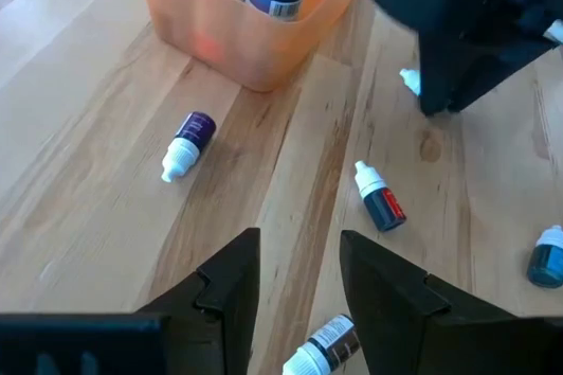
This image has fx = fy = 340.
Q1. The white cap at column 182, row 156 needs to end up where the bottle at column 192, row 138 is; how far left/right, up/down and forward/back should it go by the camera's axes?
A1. Right: 4 millimetres, up: 11 millimetres, forward: 6 millimetres.

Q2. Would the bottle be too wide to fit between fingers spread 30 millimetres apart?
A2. No.

